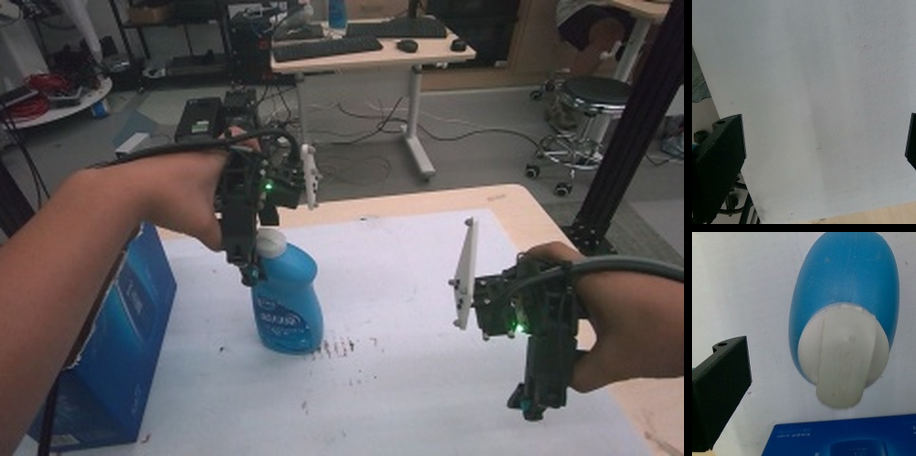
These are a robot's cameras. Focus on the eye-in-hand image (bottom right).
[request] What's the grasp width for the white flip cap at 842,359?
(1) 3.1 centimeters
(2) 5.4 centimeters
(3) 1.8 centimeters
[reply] 1
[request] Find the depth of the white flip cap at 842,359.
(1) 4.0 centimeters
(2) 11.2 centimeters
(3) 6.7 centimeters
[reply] 3
